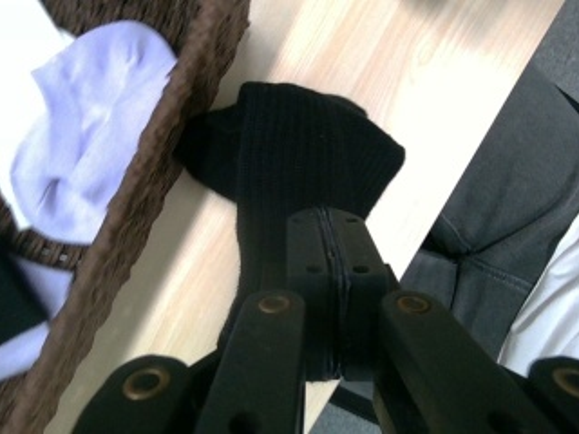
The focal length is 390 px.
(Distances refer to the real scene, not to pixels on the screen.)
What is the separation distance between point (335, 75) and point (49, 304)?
0.236 metres

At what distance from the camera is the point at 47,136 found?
0.667 ft

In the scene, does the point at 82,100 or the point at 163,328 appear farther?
the point at 163,328

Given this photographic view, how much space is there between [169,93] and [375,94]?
0.177m

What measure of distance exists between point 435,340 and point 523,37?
0.308 metres

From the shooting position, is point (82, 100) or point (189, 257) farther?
point (189, 257)

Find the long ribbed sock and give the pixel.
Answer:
(299, 152)

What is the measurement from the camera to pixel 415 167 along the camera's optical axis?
0.953 ft

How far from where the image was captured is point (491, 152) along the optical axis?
0.388m

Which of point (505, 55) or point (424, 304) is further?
point (505, 55)

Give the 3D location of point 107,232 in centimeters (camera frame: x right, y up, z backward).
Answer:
(-6.6, -0.6, -14.0)

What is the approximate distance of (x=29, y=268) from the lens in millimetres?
239

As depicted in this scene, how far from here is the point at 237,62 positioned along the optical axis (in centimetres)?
25.1

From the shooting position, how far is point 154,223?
0.852ft

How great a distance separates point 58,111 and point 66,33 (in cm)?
5.0

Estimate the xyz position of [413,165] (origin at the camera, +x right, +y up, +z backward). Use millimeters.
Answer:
(91, 38, -290)

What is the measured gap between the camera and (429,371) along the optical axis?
5.6 cm

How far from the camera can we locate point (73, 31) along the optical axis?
0.222 metres

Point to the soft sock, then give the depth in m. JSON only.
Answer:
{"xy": [94, 136], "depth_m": 0.206}
